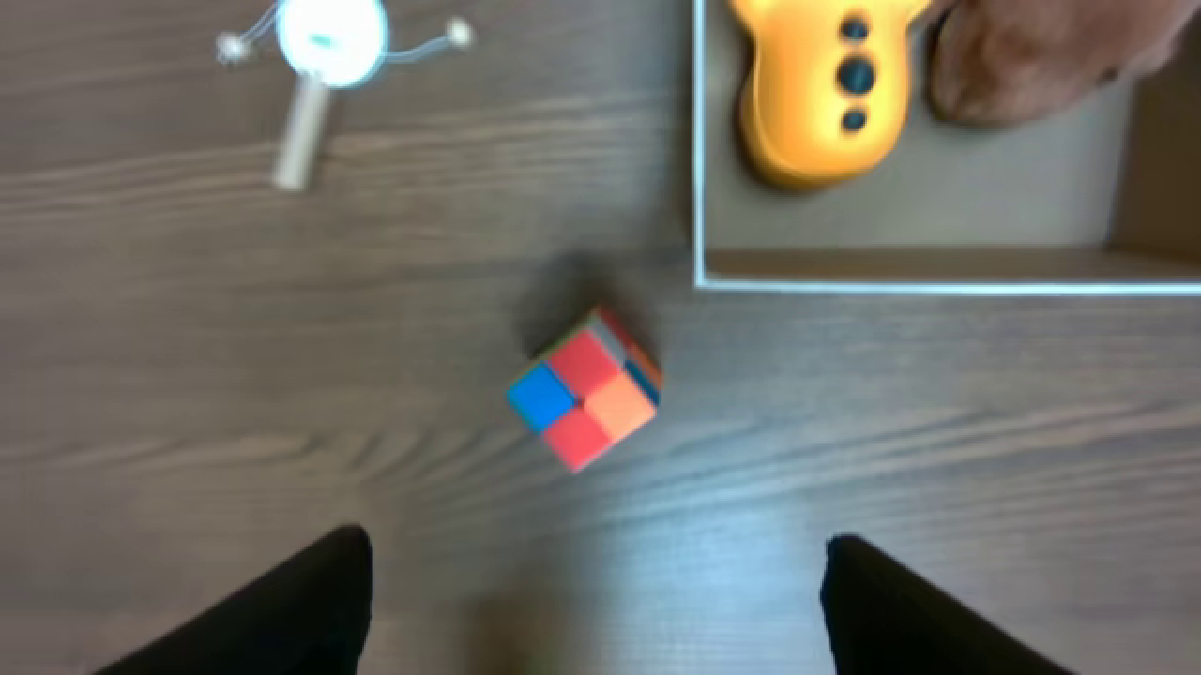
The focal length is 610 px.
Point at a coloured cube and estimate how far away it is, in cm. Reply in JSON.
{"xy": [586, 394], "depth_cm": 26.9}
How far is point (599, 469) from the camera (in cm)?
33.3
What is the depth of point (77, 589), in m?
0.41
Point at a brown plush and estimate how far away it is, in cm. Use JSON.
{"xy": [1027, 53], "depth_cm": 20.6}
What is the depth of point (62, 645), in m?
0.42
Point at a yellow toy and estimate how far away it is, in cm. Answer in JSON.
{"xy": [828, 85], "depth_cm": 20.9}
